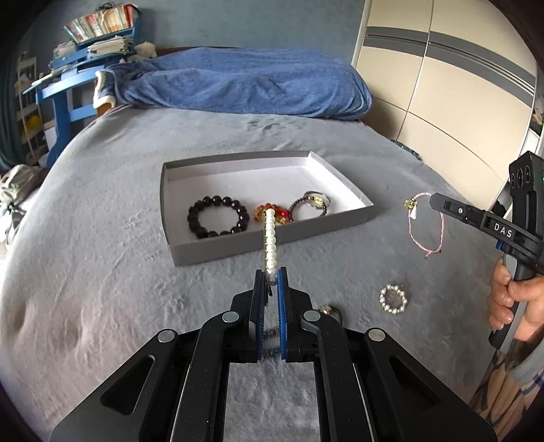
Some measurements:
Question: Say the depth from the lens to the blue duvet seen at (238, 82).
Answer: 766 millimetres

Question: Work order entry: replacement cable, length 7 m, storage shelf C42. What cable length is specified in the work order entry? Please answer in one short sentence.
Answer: The specified cable length is 7 m.

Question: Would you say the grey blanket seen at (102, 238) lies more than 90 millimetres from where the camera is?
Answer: yep

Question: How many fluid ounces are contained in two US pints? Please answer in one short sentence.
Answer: Two US pints contain 32 US fluid ounces.

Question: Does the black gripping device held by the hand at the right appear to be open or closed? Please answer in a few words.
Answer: It appears closed.

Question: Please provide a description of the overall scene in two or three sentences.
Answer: The photograph shows a bedroom in which a bed with a grey cover has a bunched blue cloth at its far end. A shallow, light-coloured box holding several bracelets rests on the bed, and further loops of beads lie outside it. Black mechanical parts and a thin upright rod occupy the foreground, while a hand at the right holds a black gripping device near a looped string.

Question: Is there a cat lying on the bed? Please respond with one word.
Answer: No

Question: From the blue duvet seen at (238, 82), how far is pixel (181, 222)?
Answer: 811 millimetres

